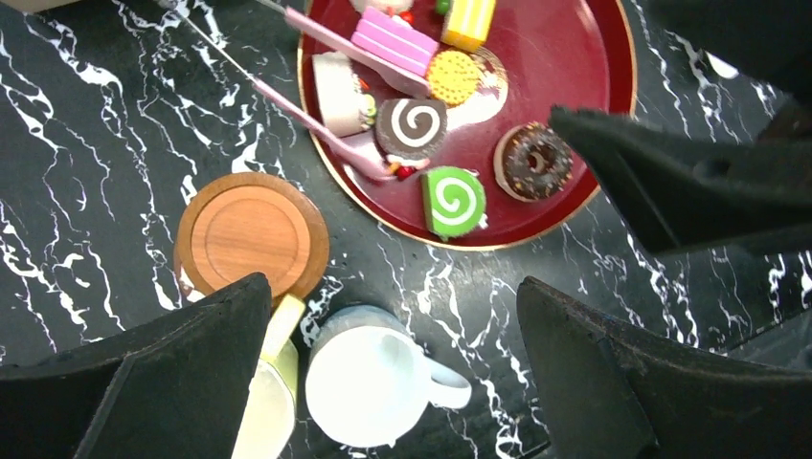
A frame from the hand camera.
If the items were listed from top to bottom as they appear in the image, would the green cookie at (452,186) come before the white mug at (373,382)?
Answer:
yes
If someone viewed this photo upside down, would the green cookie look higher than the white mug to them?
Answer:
no
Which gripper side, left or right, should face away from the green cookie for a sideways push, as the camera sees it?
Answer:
left
